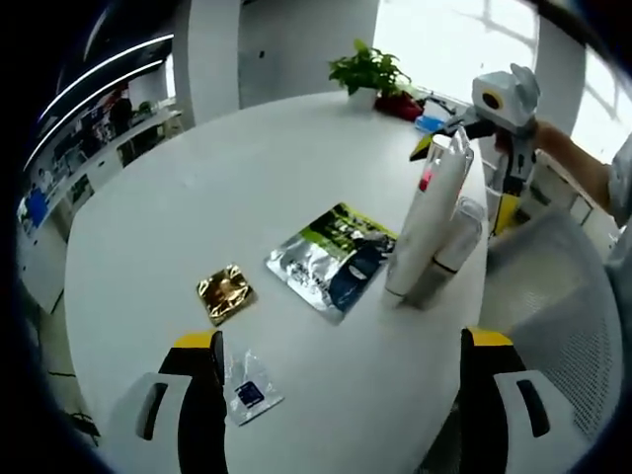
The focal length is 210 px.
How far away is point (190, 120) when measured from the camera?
169.3 cm

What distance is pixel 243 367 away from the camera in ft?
0.532

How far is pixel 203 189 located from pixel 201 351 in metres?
0.381

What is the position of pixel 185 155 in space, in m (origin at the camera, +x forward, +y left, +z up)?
(0.475, 0.463, 0.269)

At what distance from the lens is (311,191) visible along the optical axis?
1.161 ft

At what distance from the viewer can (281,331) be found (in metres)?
0.194

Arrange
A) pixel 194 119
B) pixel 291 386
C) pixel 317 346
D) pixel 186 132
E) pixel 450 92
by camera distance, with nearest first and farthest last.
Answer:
pixel 291 386 → pixel 317 346 → pixel 186 132 → pixel 450 92 → pixel 194 119

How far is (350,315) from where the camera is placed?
21.1 cm

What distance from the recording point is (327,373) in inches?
6.64

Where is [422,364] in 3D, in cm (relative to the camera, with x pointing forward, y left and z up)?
(17.5, -8.8, -12.4)

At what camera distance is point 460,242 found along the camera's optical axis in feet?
0.462

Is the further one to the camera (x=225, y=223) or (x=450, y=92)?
(x=450, y=92)

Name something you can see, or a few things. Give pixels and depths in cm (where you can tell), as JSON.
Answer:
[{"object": "gold foil packet", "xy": [224, 292], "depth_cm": 21.4}, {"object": "small clear packet", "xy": [249, 395]}, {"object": "white oval table", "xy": [197, 188], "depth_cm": 35.3}, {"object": "silver-and-green sachet", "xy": [335, 259], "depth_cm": 25.7}]

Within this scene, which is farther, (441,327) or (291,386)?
(441,327)

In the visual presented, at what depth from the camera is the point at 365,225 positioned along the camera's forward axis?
0.302 meters

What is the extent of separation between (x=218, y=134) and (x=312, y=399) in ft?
2.581

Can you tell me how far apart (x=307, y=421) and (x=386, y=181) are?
15.92 inches

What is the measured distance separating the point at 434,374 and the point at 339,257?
178mm
